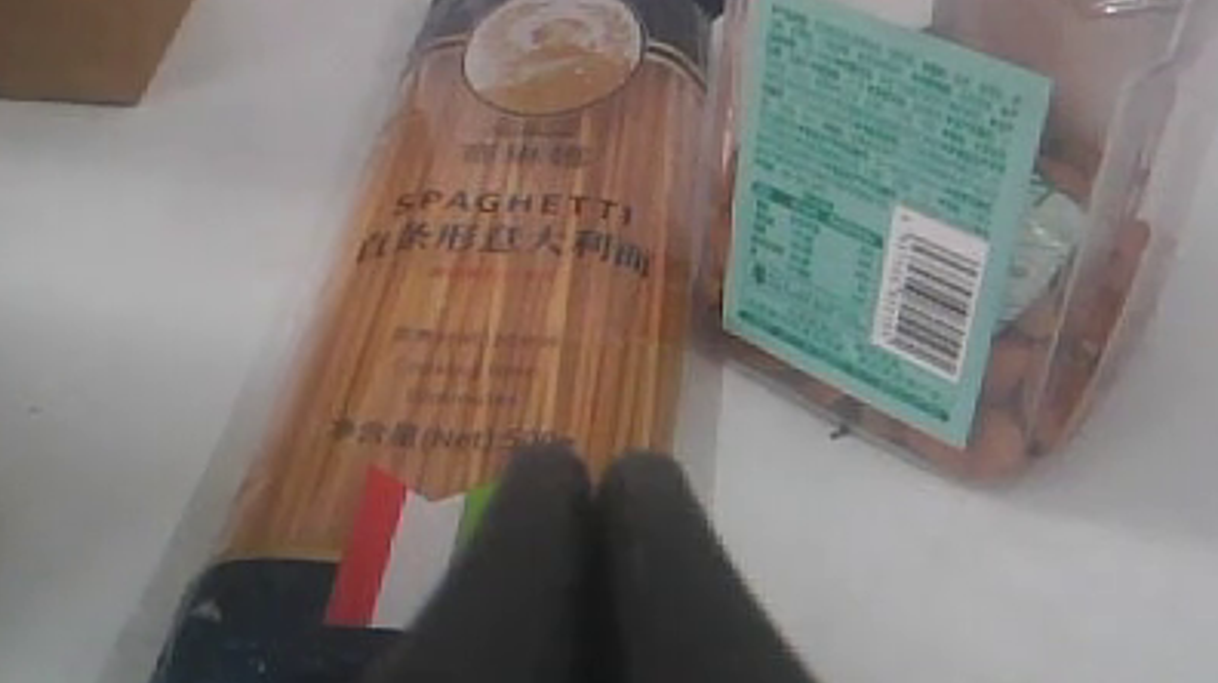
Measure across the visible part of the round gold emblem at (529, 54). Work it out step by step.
Actual span ≈ 5.2 cm
Edges: (467, 68), (641, 30)
Apparent span = √((641 - 467)² + (68 - 30)²) = 178 px
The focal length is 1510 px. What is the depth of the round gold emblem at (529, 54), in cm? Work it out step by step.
Depth = focal length · actual span / apparent span = 1510 · 5.2 / 178 = 44.1 cm
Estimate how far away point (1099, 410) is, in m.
0.37
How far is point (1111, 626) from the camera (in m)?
0.32
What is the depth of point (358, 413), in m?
0.32
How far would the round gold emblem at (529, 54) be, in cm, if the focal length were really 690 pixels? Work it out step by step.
Depth = focal length · actual span / apparent span = 690 · 5.2 / 178 = 20.2 cm
